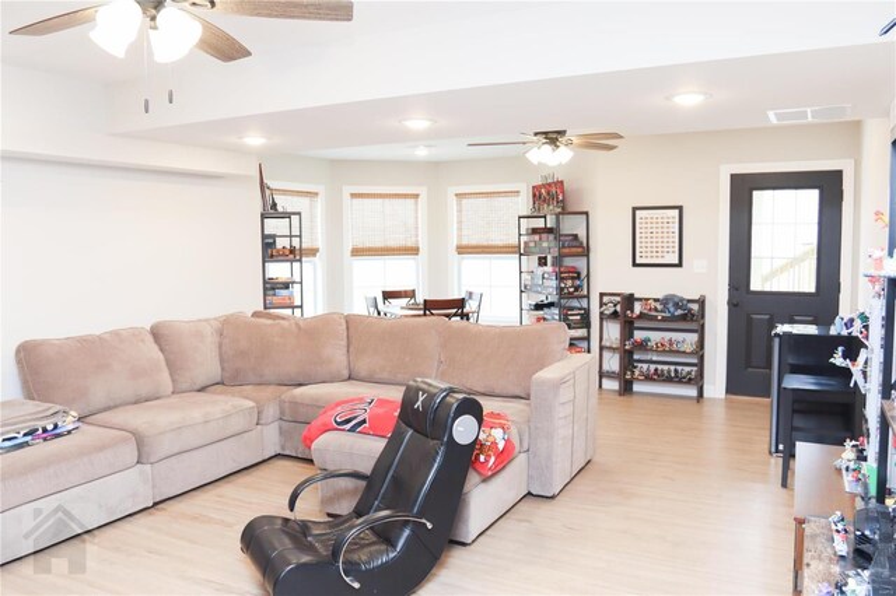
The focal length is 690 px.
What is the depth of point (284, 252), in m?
6.488
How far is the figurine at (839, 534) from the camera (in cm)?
237.1
